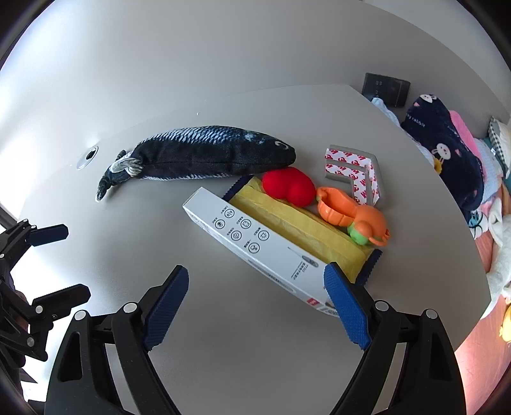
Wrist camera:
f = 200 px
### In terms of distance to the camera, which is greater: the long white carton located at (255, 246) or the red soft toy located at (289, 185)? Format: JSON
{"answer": "red soft toy"}

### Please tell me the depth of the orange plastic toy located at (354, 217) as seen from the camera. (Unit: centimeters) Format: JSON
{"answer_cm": 14.5}

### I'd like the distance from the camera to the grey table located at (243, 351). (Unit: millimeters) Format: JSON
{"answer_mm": 125}

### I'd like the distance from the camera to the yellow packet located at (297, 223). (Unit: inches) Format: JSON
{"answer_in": 6.1}

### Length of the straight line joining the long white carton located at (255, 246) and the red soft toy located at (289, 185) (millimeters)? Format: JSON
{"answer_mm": 60}

